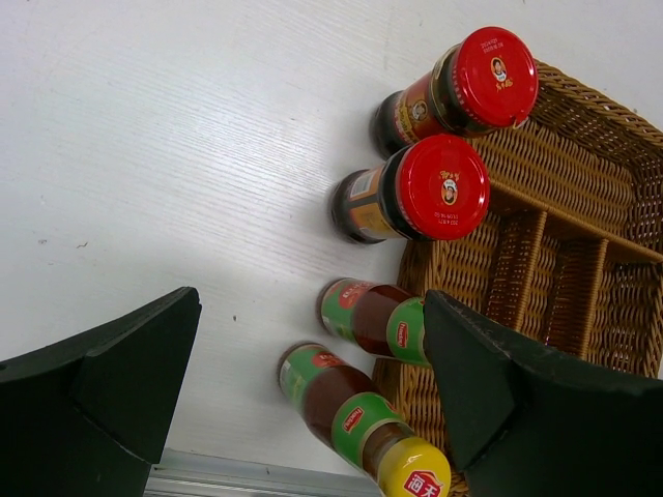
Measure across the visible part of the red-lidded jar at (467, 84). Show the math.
Real size ≈ 12.8 cm
Edge pixels: (379, 107), (535, 68)
Size in the image = sqrt((535 - 379)^2 + (107 - 68)^2) = 161 px
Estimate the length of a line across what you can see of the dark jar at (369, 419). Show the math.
Real size ≈ 4.0 cm
Edge pixels: (336, 452), (388, 401)
Size in the image = sqrt((388 - 336)^2 + (452 - 401)^2) = 73 px
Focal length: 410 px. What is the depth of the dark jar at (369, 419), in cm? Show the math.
Distance = focal length * real size / size in the image = 410 * 4.0 / 73 = 22.5 cm
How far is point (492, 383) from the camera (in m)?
0.087
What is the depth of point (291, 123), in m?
0.356
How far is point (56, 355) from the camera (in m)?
0.085
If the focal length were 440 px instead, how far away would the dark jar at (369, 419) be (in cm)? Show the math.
Distance = focal length * real size / size in the image = 440 * 4.0 / 73 = 24.1 cm
